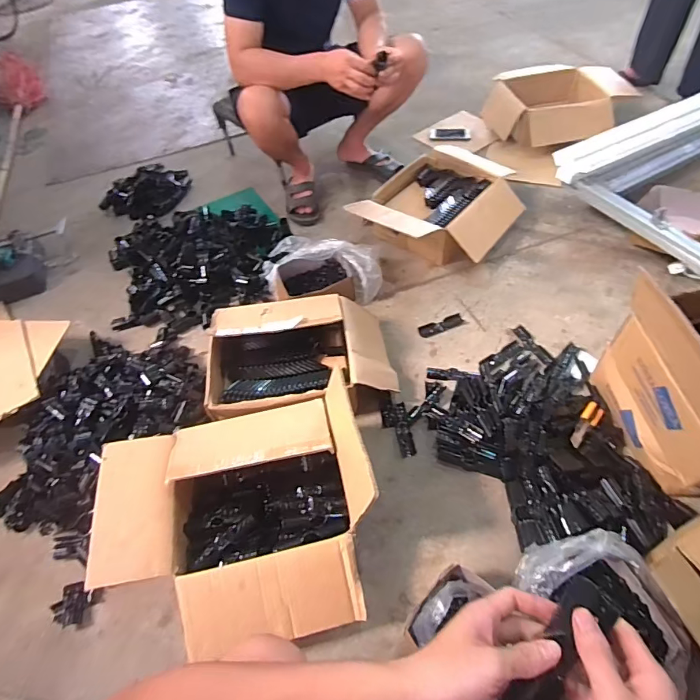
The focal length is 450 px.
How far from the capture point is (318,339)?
43.53 inches

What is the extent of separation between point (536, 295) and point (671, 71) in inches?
48.69

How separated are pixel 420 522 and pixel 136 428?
0.637m

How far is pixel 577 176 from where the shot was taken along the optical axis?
4.272 feet

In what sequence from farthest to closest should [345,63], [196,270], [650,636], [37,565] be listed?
1. [196,270]
2. [345,63]
3. [37,565]
4. [650,636]

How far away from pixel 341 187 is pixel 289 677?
1.468 meters

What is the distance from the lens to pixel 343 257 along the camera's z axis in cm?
124.5

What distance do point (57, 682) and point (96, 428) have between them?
0.464 metres

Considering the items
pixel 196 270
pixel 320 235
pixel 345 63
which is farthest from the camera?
pixel 320 235

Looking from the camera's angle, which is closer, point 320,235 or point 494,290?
point 494,290

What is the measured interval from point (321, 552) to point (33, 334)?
89.9 centimetres

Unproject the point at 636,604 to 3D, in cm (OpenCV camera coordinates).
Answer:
(47.6, 42.3, 74.6)

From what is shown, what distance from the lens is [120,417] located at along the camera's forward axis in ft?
3.331

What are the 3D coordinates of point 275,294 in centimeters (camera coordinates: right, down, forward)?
(-21.3, -15.8, 128.6)

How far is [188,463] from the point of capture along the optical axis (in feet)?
2.721

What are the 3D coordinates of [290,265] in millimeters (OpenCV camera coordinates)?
(-169, -237, 1266)

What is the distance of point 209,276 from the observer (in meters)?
1.275

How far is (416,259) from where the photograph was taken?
4.423 feet

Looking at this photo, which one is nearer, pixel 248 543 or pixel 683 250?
pixel 248 543

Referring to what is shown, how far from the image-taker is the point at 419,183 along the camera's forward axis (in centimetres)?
145.7

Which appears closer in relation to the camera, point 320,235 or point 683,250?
point 683,250

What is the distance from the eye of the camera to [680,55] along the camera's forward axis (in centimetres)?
167.2

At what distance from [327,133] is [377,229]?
0.539 metres
